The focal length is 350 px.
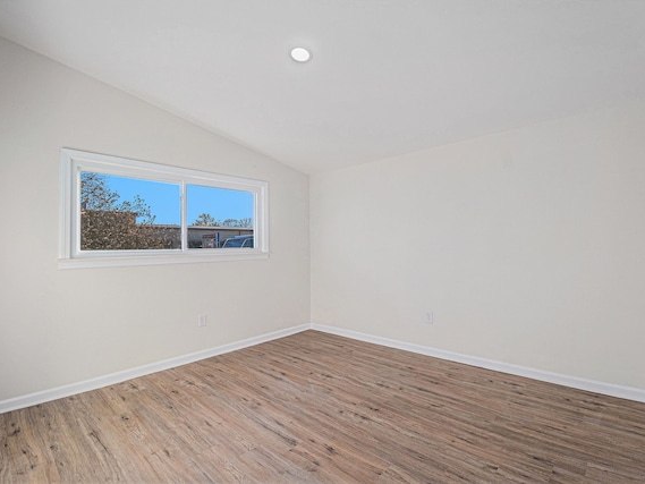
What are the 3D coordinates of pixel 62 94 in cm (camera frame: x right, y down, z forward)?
(-205, -117, 272)

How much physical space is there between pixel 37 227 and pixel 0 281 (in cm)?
44

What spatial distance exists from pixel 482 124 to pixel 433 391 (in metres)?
2.26

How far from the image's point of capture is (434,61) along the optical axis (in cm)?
227

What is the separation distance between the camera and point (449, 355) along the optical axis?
347 cm

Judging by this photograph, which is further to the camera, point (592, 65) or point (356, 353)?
point (356, 353)

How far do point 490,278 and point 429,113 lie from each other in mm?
1585

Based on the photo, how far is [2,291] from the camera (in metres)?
2.44

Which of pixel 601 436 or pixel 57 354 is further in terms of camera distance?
pixel 57 354

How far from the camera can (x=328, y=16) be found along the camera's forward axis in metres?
1.99

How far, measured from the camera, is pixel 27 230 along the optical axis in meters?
2.54

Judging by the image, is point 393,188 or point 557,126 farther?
point 393,188

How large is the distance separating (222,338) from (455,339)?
2421mm

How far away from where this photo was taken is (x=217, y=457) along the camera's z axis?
6.29ft

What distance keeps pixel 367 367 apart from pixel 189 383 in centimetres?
159

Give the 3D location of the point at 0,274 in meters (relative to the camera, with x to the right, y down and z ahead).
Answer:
(-2.28, 0.23, 2.43)

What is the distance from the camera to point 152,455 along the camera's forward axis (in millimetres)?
1939

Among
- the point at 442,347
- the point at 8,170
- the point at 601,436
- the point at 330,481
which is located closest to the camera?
the point at 330,481

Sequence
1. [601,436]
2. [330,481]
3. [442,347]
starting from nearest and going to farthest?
[330,481] → [601,436] → [442,347]

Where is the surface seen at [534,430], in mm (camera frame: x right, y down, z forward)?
(1313, 1166, 2152)

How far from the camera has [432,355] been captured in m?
3.58

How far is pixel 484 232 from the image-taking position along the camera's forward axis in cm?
324

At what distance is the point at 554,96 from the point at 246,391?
3.22 meters
